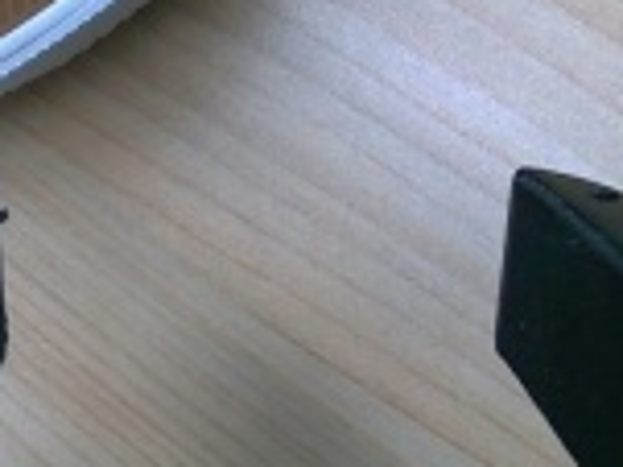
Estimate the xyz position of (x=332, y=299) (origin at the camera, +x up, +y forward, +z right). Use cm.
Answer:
(-1.1, 14.9, 0.3)

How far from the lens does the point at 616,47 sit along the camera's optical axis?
0.166m

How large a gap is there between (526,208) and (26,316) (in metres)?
0.080

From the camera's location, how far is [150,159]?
0.148 m

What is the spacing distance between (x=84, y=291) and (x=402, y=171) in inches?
2.23

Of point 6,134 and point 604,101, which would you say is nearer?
point 6,134

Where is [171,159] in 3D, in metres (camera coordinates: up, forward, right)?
(0.012, 0.148, -0.024)

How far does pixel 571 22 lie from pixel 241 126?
63mm

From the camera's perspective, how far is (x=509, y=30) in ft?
0.535

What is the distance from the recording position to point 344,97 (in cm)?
15.5

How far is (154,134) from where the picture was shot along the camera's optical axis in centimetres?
14.8

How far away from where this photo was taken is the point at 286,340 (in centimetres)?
14.7

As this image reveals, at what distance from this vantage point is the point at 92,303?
14.2 centimetres

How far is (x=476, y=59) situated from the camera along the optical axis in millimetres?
161

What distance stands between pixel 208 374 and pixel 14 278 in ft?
0.114

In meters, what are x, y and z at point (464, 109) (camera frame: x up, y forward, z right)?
(0.022, 0.159, 0.026)

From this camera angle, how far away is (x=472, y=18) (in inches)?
6.39

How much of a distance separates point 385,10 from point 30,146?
0.218 feet

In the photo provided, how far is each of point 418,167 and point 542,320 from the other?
60 millimetres
